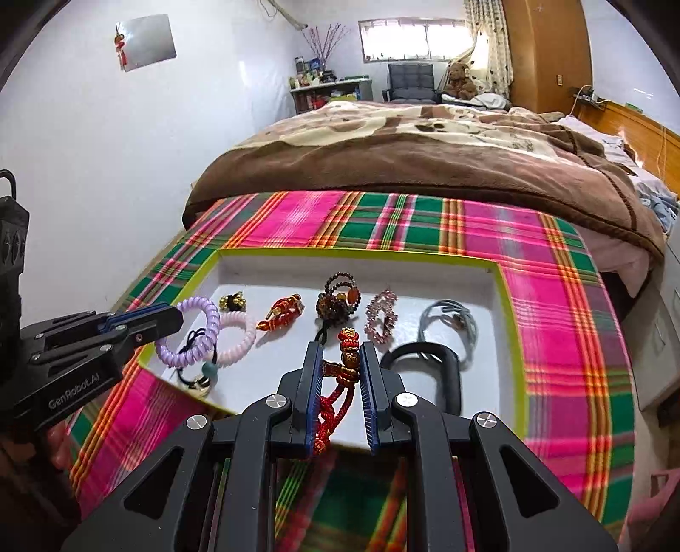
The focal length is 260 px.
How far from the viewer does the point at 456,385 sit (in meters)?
0.137

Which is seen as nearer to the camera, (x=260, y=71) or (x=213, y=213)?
(x=213, y=213)

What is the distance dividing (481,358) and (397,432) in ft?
0.430

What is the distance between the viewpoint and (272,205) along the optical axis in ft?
1.285

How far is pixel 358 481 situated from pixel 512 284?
21.2 centimetres

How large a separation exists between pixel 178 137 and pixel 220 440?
1.763 metres

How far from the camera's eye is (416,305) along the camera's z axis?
0.210 m

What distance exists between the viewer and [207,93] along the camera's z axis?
1266 millimetres

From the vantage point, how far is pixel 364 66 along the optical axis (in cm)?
204.5

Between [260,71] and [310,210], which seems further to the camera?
[260,71]

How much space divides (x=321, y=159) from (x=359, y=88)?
6.827 feet

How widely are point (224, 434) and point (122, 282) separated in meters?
1.516

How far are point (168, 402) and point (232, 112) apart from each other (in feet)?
6.756

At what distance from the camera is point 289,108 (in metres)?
2.153

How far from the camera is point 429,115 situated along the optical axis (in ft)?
3.381

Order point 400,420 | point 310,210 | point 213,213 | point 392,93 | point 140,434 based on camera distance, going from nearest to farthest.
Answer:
point 400,420 < point 140,434 < point 310,210 < point 213,213 < point 392,93

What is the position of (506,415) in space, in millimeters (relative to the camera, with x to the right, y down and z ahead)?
(105, 82, 123)

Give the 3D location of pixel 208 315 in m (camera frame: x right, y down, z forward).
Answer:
(-0.084, 0.020, 0.155)

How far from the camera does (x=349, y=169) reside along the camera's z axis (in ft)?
2.129

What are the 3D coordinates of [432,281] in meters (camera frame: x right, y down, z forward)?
(0.081, -0.003, 0.215)

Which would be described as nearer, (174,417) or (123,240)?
(174,417)

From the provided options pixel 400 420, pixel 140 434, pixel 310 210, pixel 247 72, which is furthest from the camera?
pixel 247 72

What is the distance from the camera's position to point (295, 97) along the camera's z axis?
2.173m
